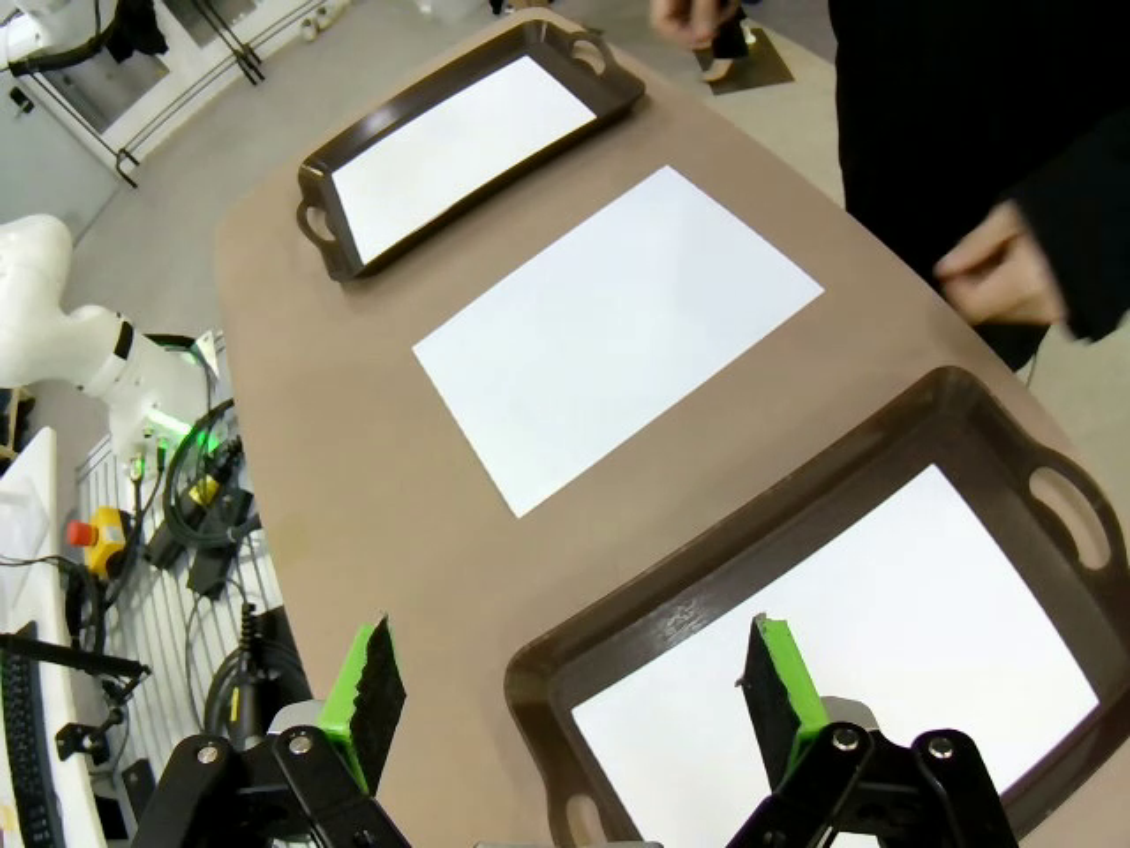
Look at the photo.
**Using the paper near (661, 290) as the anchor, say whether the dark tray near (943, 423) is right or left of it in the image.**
right

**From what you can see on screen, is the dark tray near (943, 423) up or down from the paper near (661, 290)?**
down

